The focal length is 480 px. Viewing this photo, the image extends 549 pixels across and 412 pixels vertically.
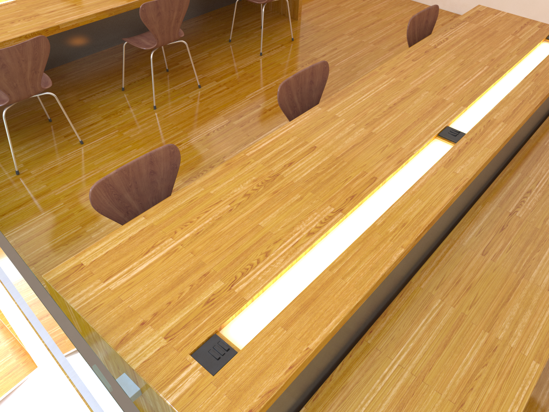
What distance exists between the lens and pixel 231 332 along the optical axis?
1.33m

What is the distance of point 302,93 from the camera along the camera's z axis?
7.60ft

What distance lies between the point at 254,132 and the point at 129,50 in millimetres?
1560

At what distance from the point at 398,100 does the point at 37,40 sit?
1.84 m

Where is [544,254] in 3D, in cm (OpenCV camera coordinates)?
(113, 20, 198)

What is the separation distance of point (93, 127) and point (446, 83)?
2142 mm

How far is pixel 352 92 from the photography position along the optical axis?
2296mm

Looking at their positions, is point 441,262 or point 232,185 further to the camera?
point 441,262

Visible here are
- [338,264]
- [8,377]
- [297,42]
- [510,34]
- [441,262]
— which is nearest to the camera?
[338,264]

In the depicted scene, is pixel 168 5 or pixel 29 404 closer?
pixel 168 5

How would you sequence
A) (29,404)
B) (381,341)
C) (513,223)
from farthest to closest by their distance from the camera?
(29,404) → (513,223) → (381,341)

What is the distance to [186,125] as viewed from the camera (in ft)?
10.2

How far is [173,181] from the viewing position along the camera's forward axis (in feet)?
6.11

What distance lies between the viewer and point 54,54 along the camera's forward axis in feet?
11.7

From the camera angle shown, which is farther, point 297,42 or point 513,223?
point 297,42

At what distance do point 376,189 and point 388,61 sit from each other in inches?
41.9

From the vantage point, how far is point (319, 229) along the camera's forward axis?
1604 millimetres

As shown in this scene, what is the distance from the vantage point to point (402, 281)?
5.99ft

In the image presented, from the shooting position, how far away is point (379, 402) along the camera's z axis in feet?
4.90

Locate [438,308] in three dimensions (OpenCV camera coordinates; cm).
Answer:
(61, 38, 176)

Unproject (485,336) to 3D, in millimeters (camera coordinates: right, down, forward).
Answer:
(746, 462, 1681)

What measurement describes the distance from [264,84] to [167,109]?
77cm

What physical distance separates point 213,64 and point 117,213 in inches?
92.5
